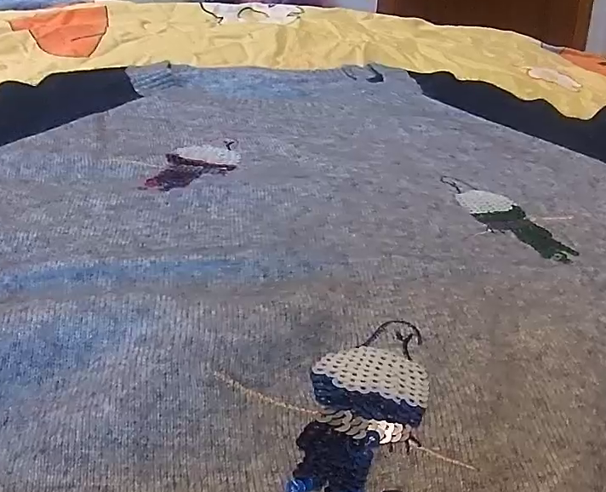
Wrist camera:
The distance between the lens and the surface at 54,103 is 36.0 centimetres.
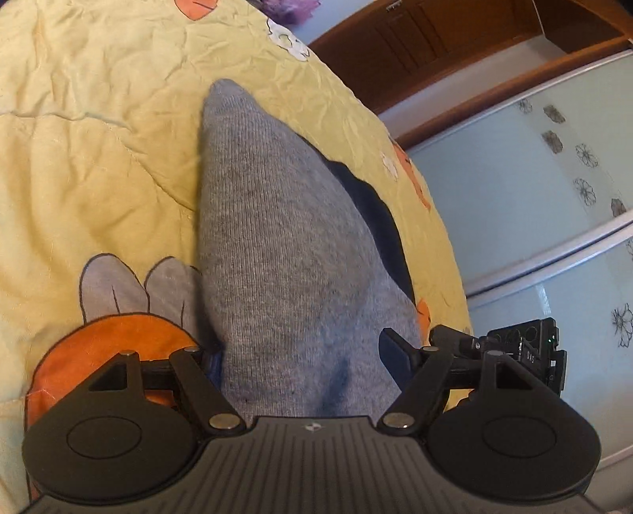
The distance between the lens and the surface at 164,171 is 14.9 centimetres.
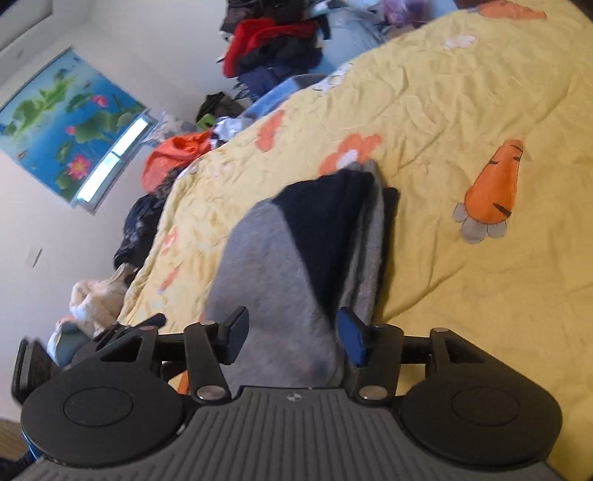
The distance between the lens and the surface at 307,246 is 23.6 centimetres.
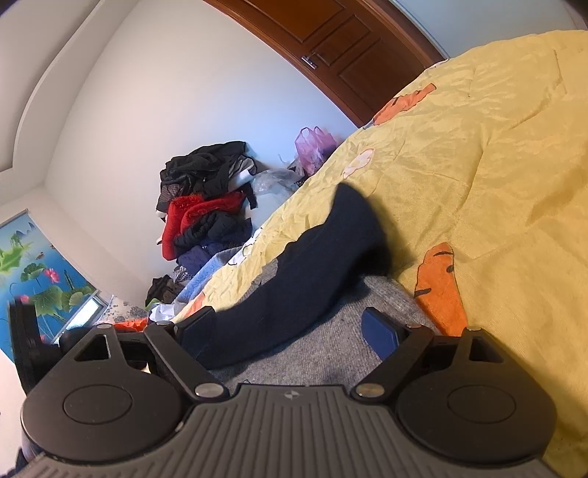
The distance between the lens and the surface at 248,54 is 179.3 centimetres.
